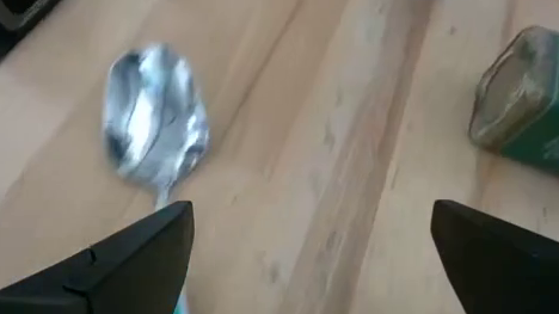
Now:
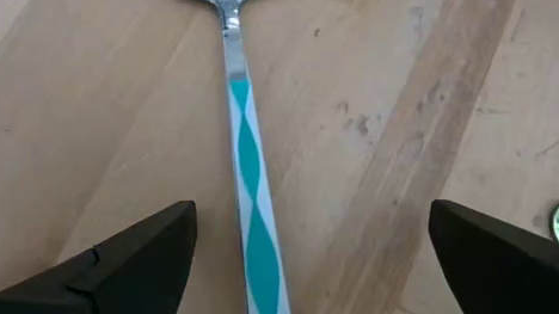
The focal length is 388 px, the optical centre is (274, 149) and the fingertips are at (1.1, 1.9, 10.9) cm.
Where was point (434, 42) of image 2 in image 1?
[328, 200]
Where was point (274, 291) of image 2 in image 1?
out of view
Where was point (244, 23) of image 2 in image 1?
[175, 195]
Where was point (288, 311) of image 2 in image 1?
out of view
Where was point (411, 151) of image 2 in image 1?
[317, 289]
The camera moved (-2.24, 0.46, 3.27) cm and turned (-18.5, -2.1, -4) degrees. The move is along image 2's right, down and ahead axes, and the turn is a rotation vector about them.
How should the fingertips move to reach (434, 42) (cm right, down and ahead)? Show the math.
Same point in image 1: (328, 200)
Lens distortion: small
With the camera's turn undone = (328, 200) rotated by (18.5, 2.1, 4) degrees = (344, 78)
Disparity in x = 344 - 434 = -90 px
Pixels from centre = 344 - 274 = 70 px
Depth = (focal length × move right - pixels from centre × move ahead) / disparity = (388 × (-2.24) - 70 × 3.27) / (-90) = (-869.12 - 228.9) / (-90) = -1098.02 / (-90) = 12.2 cm
Right of the camera = (x - centre x) × depth / focal length = (434 - 274) × 12.2 / 388 = 5.0 cm
Down from the camera = (y - centre y) × depth / focal length = (42 - 149) × 12.2 / 388 = -3.4 cm
Offset = (right, down, depth) - fingertips = (5.0, -3.4, 12.2) - (1.1, 1.9, 10.9) = (3.9, -5.3, 1.3) cm
Would the fingertips close on that exact spot? no
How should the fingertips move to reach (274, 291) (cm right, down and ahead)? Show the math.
Same point in image 1: out of view, so can't triangulate
Estimated depth ≈ 9.7 cm
Right of the camera = (x - centre x) × depth / focal length = (274 - 274) × 9.7 / 388 = 0.0 cm
Down from the camera = (y - centre y) × depth / focal length = (291 - 149) × 9.7 / 388 = 3.5 cm
Offset = (right, down, depth) - fingertips = (0.0, 3.5, 9.7) - (1.1, 1.9, 10.9) = (-1.1, 1.6, -1.2) cm
Would the fingertips close on that exact spot? maybe
